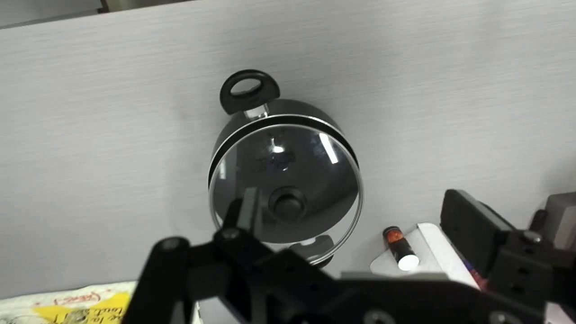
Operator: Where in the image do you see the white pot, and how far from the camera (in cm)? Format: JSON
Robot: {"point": null, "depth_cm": null}
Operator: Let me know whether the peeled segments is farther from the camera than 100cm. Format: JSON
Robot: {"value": null}
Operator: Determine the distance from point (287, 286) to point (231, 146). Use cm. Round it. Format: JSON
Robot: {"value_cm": 41}
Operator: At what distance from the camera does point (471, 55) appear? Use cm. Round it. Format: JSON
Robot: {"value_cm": 56}
